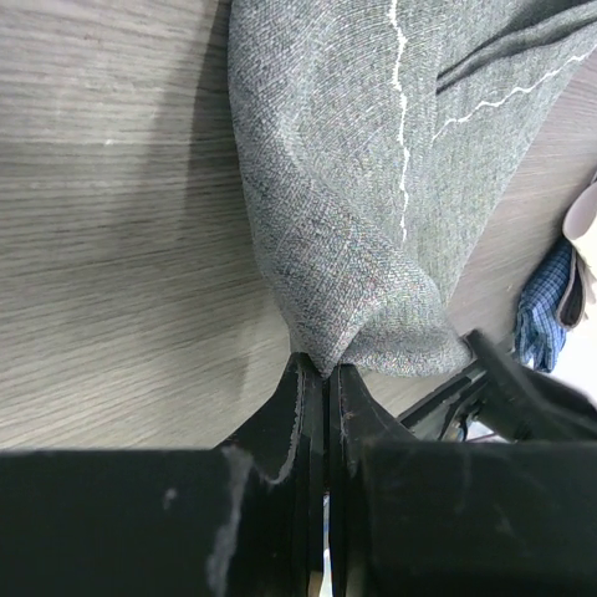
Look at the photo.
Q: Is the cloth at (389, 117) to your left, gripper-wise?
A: No.
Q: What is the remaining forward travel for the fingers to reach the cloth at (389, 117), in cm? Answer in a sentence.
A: For the fingertips to be even with the cloth at (389, 117), the arm must advance 9.0 cm.
